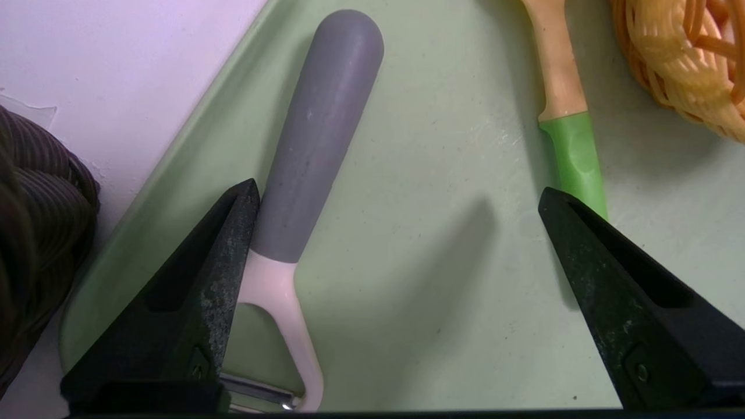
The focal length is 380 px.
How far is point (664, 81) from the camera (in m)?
0.13
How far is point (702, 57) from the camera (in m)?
0.11
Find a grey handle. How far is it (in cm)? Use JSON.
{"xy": [345, 53], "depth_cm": 11.8}
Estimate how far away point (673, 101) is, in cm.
13.1
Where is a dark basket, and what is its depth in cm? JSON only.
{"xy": [48, 184], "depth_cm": 9.1}
